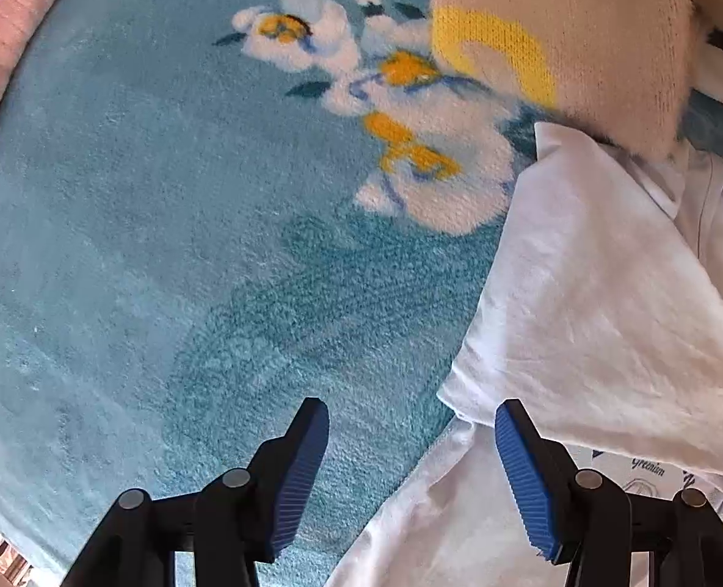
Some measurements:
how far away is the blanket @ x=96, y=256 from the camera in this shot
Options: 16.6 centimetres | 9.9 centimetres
16.6 centimetres
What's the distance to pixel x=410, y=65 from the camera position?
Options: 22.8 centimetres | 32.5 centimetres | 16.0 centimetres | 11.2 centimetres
16.0 centimetres
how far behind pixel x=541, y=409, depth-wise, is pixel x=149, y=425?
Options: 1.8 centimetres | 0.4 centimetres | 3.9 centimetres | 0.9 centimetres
3.9 centimetres
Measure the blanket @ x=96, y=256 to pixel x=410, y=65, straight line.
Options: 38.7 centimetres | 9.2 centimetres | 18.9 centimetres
18.9 centimetres
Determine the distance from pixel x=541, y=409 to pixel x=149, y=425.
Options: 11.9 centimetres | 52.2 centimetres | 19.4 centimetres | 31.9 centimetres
19.4 centimetres
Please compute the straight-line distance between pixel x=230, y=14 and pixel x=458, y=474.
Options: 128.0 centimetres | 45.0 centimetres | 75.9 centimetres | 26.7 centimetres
26.7 centimetres
